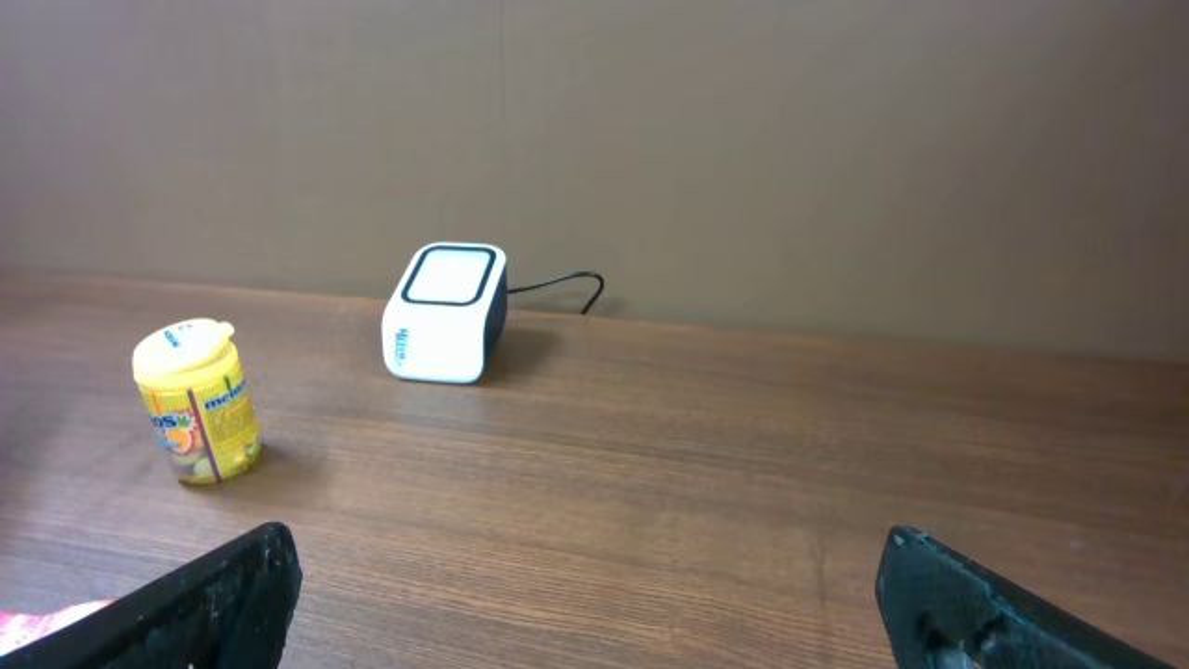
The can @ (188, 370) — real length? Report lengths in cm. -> Around 10.5 centimetres, longest side.
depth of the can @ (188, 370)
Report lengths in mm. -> The can @ (188, 370) sits about 363 millimetres away.
